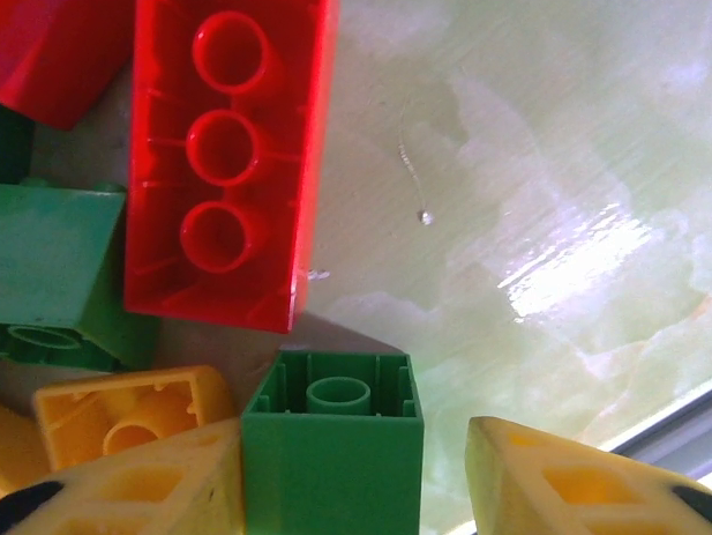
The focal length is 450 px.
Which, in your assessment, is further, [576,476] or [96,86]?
[96,86]

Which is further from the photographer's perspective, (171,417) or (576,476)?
(171,417)

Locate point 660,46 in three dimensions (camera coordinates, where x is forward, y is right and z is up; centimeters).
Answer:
(9.3, 6.3, 4.6)

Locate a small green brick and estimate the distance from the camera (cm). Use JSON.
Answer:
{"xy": [334, 455], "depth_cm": 7.3}

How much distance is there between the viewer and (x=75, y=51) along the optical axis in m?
0.09

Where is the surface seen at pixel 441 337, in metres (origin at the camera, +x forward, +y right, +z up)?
(0.106, 0.020, -0.016)

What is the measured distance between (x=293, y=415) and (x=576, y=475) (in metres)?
0.05

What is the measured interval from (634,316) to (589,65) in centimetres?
5.6

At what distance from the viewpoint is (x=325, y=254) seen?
4.10 inches

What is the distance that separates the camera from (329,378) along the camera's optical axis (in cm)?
9.4

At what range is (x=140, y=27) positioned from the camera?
0.08m

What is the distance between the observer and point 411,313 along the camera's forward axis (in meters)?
0.11

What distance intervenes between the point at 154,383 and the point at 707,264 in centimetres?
12.1

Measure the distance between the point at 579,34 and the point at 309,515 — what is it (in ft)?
0.35

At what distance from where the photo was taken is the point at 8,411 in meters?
0.11

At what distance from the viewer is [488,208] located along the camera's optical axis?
0.10 m

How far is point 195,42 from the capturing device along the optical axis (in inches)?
3.04

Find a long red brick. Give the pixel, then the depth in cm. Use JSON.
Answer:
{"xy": [223, 154], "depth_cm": 8.4}
